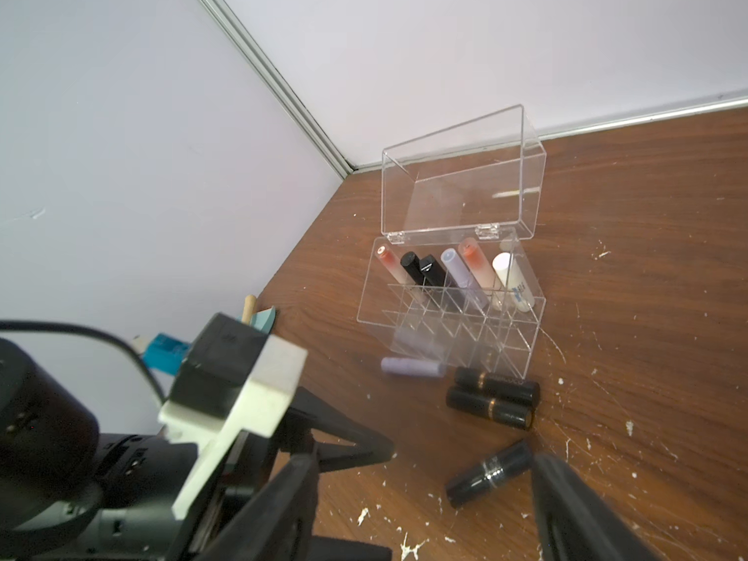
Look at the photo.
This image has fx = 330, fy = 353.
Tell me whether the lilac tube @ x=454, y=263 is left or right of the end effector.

right

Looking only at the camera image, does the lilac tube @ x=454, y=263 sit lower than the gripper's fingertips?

no

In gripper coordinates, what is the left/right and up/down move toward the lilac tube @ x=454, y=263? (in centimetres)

right 4.5; down 4.9

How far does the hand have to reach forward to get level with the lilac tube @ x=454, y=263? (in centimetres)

25.0

